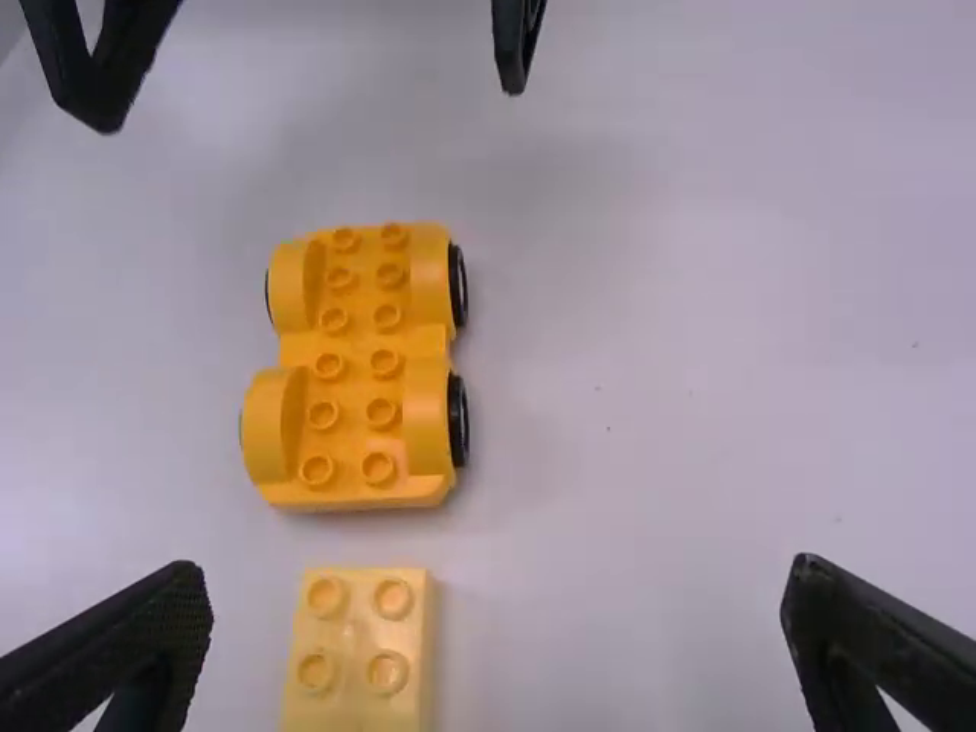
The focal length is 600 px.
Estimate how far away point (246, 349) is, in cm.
21.3
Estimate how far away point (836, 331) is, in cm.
19.8
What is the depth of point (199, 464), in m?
0.193
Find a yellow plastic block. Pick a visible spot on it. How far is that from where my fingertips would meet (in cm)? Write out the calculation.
Where the fingertips would meet: pixel (494, 592), depth ≈ 9.5 cm
Yellow plastic block: pixel (363, 621), depth ≈ 14.8 cm
Ahead = object depth − fingertip depth = 14.8 − 9.5 = 5.3 cm
Right of the fingertips ≈ -3.2 cm
Down from the fingertips ≈ 2.7 cm
Straight-line distance = √(ahead² + right² + down²) = √(5.3² + (-3.2)² + 2.7²) = 6.8 cm
